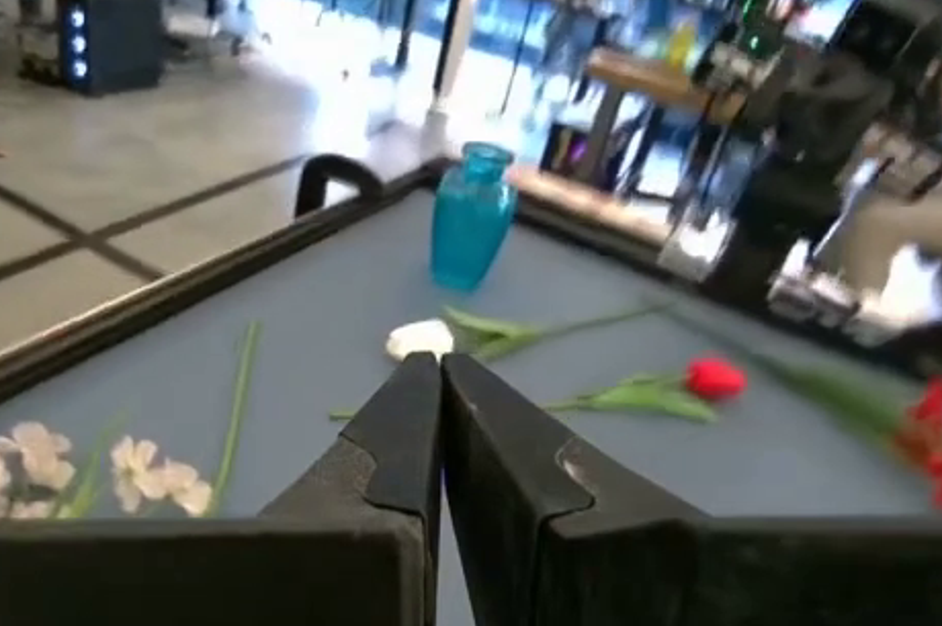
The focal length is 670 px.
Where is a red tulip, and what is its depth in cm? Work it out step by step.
Pixel: (713, 377)
Edge pixels: (687, 379), (744, 379)
Size in pixels = 744 - 687 = 57 px
Physical size: about 4.5 cm
Distance = focal length * physical size / size in pixels = 670 * 4.5 / 57 = 52.9 cm
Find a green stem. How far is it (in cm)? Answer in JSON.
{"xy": [254, 326], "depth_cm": 51.0}
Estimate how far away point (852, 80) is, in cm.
45.3
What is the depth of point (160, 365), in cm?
45.5
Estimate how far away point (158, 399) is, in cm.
42.6
